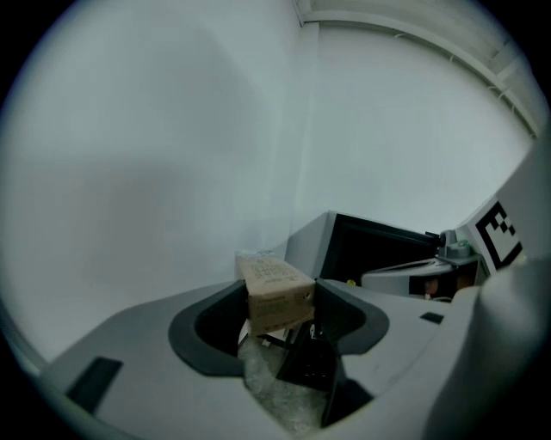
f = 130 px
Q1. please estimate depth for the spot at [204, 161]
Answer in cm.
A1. 30.8cm.

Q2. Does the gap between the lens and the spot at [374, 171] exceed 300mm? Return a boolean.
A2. True

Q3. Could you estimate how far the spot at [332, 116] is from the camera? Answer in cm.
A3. 59.5cm.

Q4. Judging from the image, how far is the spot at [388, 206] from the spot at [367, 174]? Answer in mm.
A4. 204mm.

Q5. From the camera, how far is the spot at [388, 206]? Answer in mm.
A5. 559mm.

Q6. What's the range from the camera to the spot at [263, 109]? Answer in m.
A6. 0.474m.

